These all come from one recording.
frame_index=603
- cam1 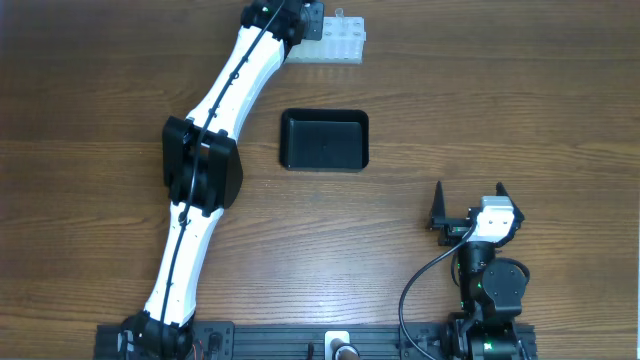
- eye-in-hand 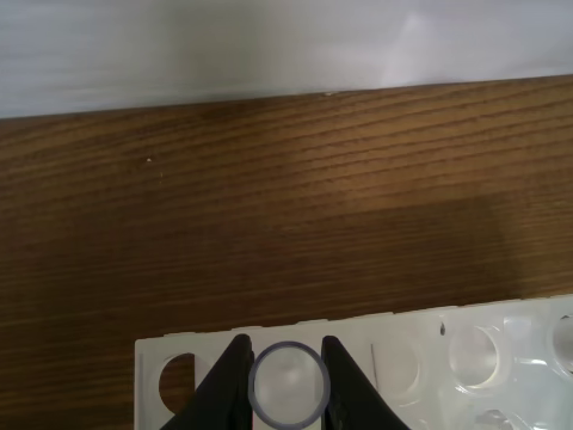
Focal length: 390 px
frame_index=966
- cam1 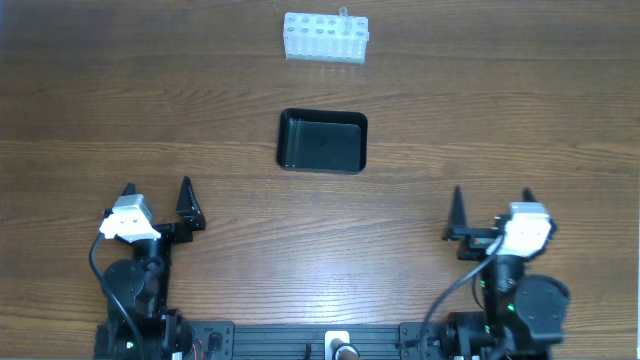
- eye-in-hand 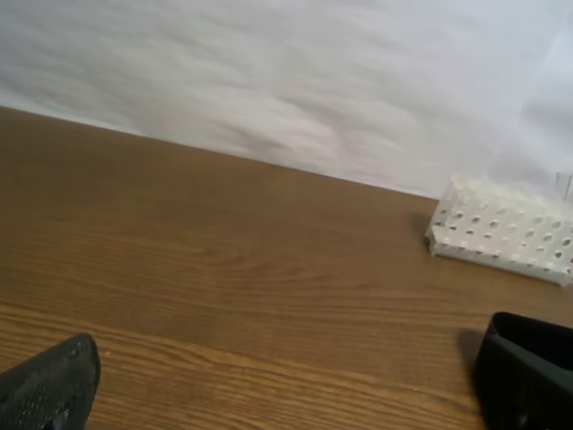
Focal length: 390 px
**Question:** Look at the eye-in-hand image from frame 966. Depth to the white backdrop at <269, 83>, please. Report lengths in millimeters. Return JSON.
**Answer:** {"answer_mm": 579}

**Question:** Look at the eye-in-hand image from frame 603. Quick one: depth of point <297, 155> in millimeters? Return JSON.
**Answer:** {"answer_mm": 237}

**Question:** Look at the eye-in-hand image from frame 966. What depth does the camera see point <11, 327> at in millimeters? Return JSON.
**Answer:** {"answer_mm": 285}

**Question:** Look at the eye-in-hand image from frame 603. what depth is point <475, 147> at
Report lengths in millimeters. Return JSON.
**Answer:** {"answer_mm": 242}

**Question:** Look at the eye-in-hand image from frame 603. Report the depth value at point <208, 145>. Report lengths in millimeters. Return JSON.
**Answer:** {"answer_mm": 239}

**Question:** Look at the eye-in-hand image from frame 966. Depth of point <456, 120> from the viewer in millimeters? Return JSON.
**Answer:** {"answer_mm": 584}

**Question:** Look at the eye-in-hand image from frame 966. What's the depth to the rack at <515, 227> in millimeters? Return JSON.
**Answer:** {"answer_mm": 461}

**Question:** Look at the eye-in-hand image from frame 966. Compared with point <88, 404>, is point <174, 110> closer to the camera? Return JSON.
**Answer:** {"answer": false}

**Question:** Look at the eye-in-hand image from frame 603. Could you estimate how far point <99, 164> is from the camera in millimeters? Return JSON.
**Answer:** {"answer_mm": 234}

